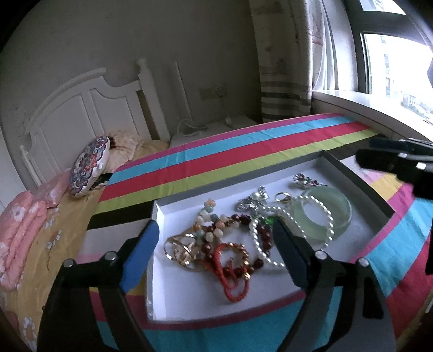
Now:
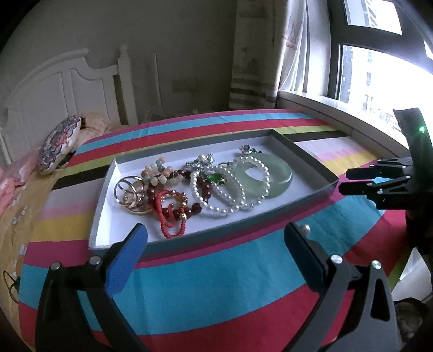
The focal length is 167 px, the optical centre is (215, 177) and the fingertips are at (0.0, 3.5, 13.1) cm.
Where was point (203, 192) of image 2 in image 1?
[264, 244]
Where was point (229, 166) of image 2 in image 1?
[287, 206]
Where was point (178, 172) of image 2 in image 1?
[232, 218]
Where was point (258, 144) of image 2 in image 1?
[309, 168]
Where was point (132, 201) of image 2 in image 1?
[185, 258]
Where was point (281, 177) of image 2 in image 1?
[341, 217]
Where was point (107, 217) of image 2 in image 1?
[159, 276]
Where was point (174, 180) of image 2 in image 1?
[229, 228]
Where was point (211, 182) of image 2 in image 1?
[270, 227]
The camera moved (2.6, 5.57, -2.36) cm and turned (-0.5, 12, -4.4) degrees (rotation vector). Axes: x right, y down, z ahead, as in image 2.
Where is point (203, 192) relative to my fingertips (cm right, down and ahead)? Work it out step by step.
Same point in image 1: (264, 244)
Lens distortion: too large to triangulate
Estimated depth ≈ 19.9 cm
Right of the camera = (x - centre x) × depth / focal length = (203 - 215) × 19.9 / 167 = -1.4 cm
Down from the camera = (y - centre y) × depth / focal length = (192 - 177) × 19.9 / 167 = 1.8 cm
From the fingertips = (right, down, depth) - fingertips = (-1.4, 1.8, 19.9) - (0.0, 3.5, 13.1) = (-1.4, -1.7, 6.8) cm
Between the fingers? no
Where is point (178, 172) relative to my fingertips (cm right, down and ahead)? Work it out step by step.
Same point in image 1: (232, 218)
Lens distortion: small
Corrected for the turn = (232, 218) rotated by (0.5, -12, 4.4) degrees = (194, 216)
Shift in y = 216 - 172 = 44 px
Pixels from centre = 216 - 177 = 39 px
Depth = (focal length × move down - pixels from centre × move ahead) / shift = (167 × 5.57 - 39 × (-2.36)) / 44 = (930.19 - (-92.04)) / 44 = 1022.23 / 44 = 23.2 cm
Right of the camera ≈ -5.3 cm
Down from the camera ≈ -0.8 cm
From the fingertips = (right, down, depth) - fingertips = (-5.3, -0.8, 23.2) - (0.0, 3.5, 13.1) = (-5.3, -4.3, 10.1) cm
Between the fingers? no
